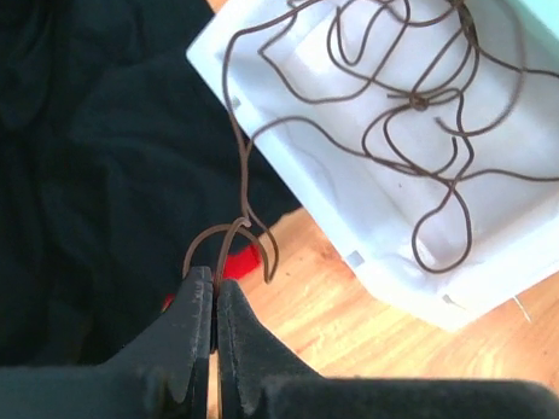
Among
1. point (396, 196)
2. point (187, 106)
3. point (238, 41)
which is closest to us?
point (238, 41)

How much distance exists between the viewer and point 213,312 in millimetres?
113

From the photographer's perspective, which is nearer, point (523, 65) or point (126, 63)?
point (523, 65)

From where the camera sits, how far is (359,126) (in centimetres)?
28.8

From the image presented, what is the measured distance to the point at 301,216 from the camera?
0.321 meters

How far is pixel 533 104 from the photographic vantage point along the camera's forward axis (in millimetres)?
260

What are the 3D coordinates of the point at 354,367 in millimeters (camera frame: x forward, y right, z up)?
(323, 45, -97)

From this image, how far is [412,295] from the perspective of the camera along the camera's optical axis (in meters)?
0.235

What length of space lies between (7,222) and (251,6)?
0.197m

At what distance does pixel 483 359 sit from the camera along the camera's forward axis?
29.0cm

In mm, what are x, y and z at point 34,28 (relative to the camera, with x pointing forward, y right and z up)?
(347, -171, 126)

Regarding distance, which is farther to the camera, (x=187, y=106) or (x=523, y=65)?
(x=187, y=106)

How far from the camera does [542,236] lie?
0.754 feet

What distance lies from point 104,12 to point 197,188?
0.135m

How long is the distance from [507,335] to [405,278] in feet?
0.282

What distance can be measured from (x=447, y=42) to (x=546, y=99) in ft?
0.173

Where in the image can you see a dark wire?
[409,108]

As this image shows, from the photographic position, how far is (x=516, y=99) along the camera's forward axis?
10.29 inches
